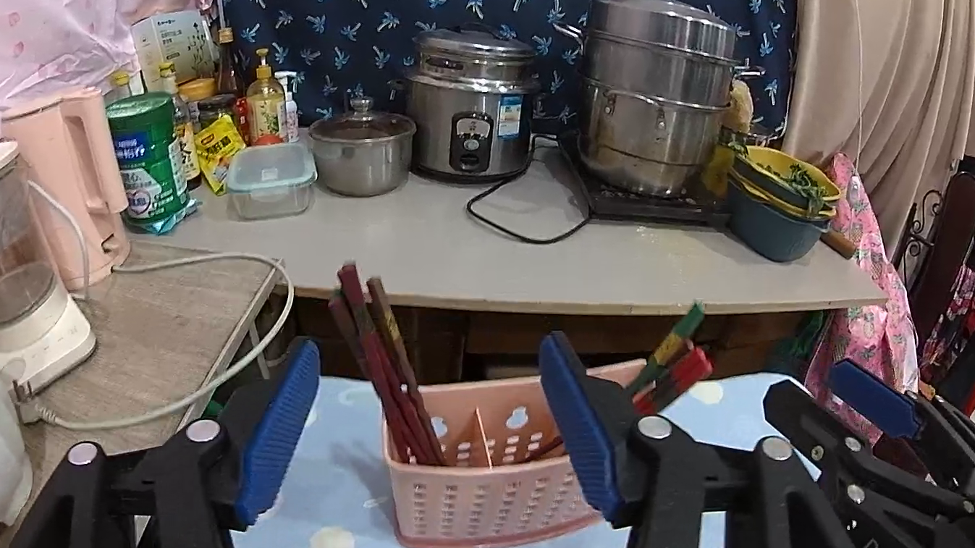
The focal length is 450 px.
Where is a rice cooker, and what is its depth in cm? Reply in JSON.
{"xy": [471, 88], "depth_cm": 71.2}
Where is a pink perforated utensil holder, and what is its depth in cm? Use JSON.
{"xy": [496, 500], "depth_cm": 24.2}
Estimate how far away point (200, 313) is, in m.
0.435
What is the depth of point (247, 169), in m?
0.690
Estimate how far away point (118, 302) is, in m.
0.435
